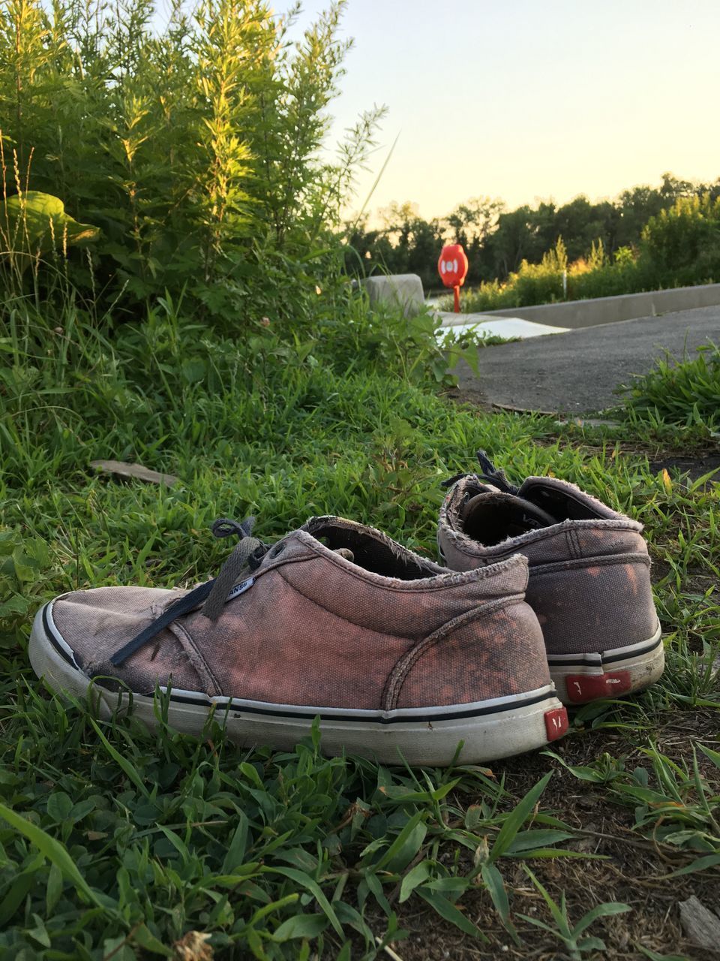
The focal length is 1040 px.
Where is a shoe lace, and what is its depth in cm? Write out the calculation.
Pixel: (210, 588)
Edges: (114, 665), (254, 521)
Size in pixels = sqrt((254 - 114)**2 + (665 - 521)**2) = 201 px
Actual size ~ 11.2 cm
Distance = focal length * actual size / size in pixels = 1040 * 11.2 / 201 = 58.0 cm
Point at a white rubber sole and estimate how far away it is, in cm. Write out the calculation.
Pixel: (337, 724)
Edges: (37, 675), (559, 736)
Size in pixels = sqrt((559 - 37)**2 + (736 - 675)**2) = 526 px
Actual size ~ 27.2 cm
Distance = focal length * actual size / size in pixels = 1040 * 27.2 / 526 = 53.8 cm
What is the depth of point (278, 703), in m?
0.545
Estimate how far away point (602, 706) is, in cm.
59.5
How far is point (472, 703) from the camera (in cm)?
53.1
